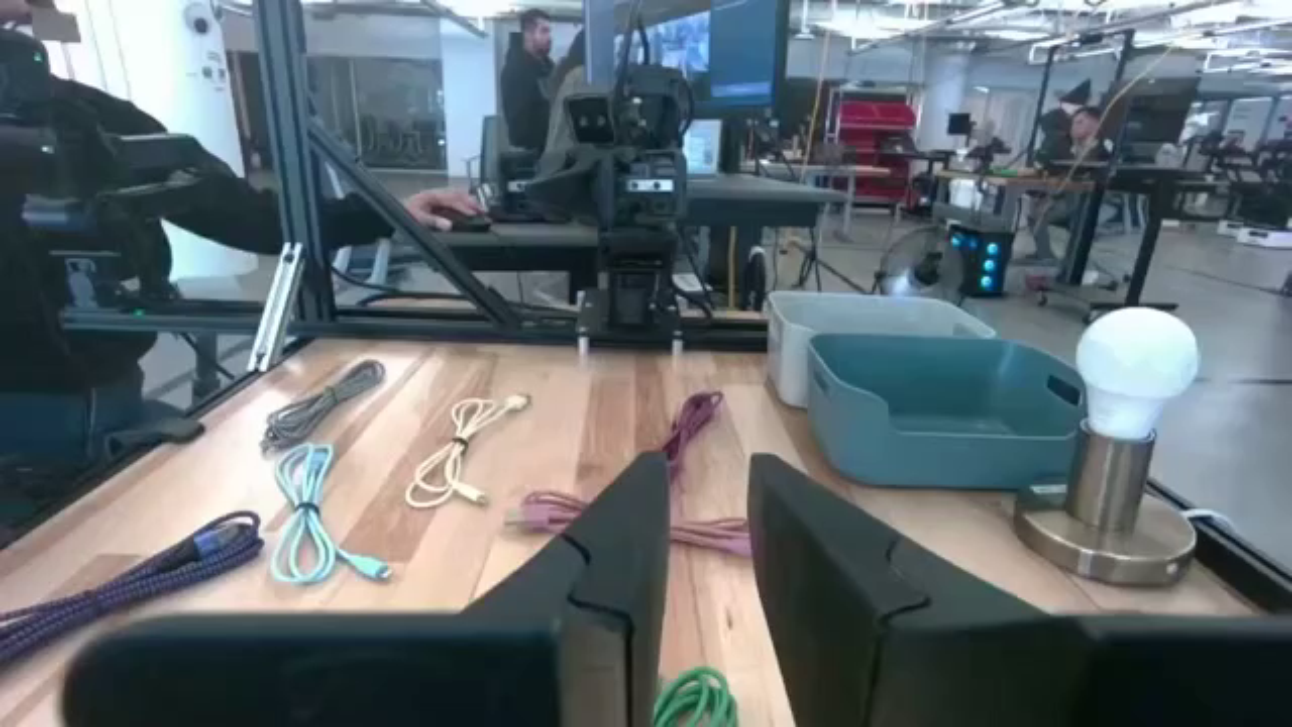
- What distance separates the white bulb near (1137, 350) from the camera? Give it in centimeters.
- 36.8 cm
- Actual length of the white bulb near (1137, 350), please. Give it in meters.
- 0.077 m
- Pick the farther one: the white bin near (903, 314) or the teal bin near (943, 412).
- The white bin
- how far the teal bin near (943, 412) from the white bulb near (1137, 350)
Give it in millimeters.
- 224 mm
